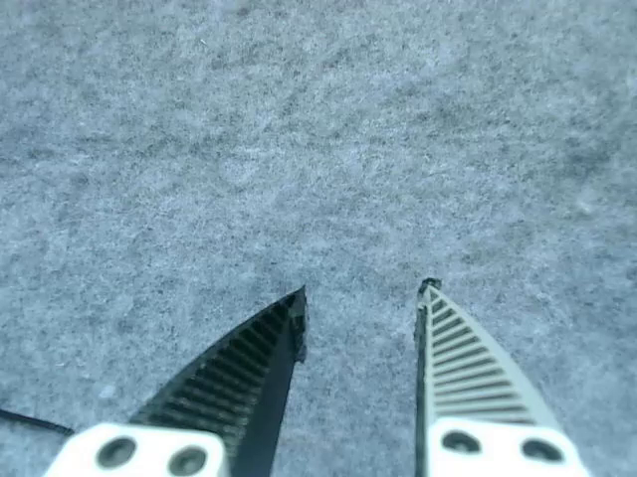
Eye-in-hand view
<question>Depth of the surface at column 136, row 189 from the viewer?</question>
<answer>16.3 cm</answer>
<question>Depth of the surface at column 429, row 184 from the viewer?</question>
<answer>15.0 cm</answer>
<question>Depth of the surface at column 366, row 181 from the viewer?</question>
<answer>15.3 cm</answer>
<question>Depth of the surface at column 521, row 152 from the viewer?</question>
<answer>14.9 cm</answer>
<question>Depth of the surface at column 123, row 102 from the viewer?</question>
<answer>17.0 cm</answer>
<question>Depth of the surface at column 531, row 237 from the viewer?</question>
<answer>14.4 cm</answer>
